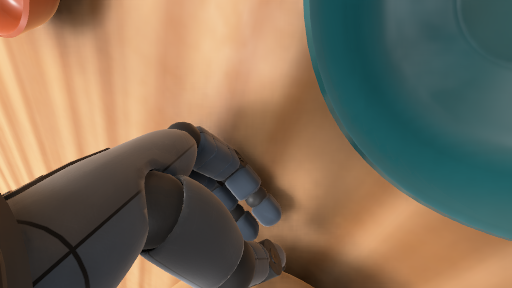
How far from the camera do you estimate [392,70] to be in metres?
0.085

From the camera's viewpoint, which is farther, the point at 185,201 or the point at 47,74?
the point at 47,74

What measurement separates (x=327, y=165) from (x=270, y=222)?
4.9 cm

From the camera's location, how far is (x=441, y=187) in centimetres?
7.5

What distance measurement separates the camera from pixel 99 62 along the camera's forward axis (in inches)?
6.70

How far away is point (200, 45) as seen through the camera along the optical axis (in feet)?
0.429

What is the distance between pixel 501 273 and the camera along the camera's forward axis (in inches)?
4.76

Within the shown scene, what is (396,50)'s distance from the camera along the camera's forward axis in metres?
0.084

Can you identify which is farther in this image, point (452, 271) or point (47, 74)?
point (47, 74)

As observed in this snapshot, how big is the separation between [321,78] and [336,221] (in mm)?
110

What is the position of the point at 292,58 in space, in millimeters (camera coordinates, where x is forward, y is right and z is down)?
(114, 18, -41)

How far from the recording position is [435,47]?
0.269 feet

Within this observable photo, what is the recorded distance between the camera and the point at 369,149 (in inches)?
2.86

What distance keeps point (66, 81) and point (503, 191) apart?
273mm

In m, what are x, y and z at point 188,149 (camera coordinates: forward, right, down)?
(0.096, -0.027, 0.002)

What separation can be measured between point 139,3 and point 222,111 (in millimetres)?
76

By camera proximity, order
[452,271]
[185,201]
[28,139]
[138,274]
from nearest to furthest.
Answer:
[185,201] < [452,271] < [28,139] < [138,274]

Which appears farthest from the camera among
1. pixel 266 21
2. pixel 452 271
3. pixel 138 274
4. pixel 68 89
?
pixel 138 274

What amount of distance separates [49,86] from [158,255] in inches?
8.94

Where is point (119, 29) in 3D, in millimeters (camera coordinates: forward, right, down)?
(149, -86, -72)

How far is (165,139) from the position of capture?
0.090 m

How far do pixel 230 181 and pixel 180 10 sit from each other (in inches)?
3.88

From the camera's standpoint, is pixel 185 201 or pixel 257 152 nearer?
pixel 185 201
